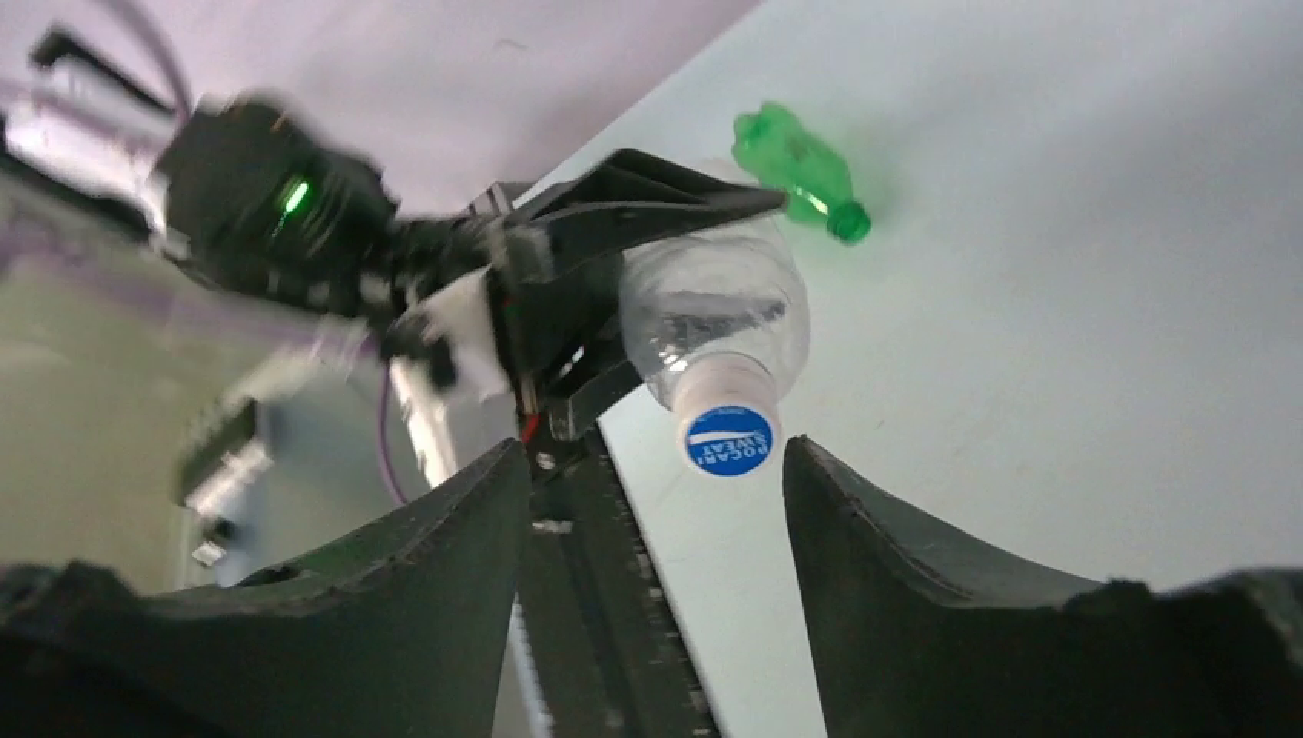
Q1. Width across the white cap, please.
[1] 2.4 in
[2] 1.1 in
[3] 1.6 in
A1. 2

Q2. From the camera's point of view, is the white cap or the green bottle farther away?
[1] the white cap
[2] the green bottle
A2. 2

